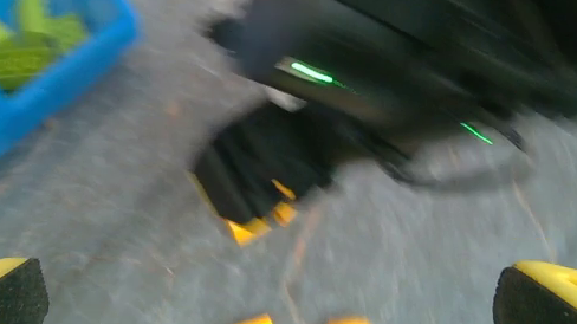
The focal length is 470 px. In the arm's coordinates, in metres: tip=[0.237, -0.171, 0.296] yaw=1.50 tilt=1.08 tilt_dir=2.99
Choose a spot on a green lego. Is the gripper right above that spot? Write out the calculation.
Green lego: pixel (70, 31)
Spot straight below the gripper: below the picture
Error right in the picture ≈ -0.170 m
Error up in the picture ≈ 0.317 m
Picture right, in the arm's axes = (cos(yaw), sin(yaw)) = (cos(1.50), sin(1.50)) = (0.071, 0.997)
Picture up, in the arm's axes = (-sin(yaw), cos(yaw)) = (-0.997, 0.071)
Move = error right × picture right + error up × picture up = -0.170 × (0.071, 0.997) + 0.317 × (-0.997, 0.071) = (-0.328, -0.147) m
New position = tip + move = (0.237, -0.171) + (-0.328, -0.147) = (-0.091, -0.318) m
Length of the move = √((-0.328)² + (-0.147)²) = 0.359 m
Lined up (within 0.02 m)? 0.359 ≥ 0.02, so no
